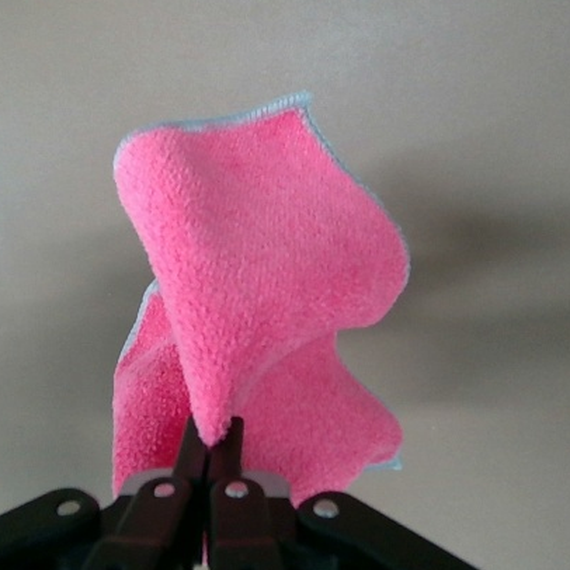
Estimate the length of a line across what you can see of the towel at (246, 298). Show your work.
Real size ≈ 8.5 cm
Opposite edges: (144, 298), (395, 299)
Apparent size = √((395 - 144)² + (299 - 298)²) = 251 px
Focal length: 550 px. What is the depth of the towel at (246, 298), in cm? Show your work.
Depth = focal length × real size / apparent size = 550 × 8.5 / 251 = 18.6 cm
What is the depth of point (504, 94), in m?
0.36
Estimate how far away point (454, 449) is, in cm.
43.7
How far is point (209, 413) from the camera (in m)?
0.15
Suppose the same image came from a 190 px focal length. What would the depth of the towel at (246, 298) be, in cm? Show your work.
Depth = focal length × real size / apparent size = 190 × 8.5 / 251 = 6.4 cm
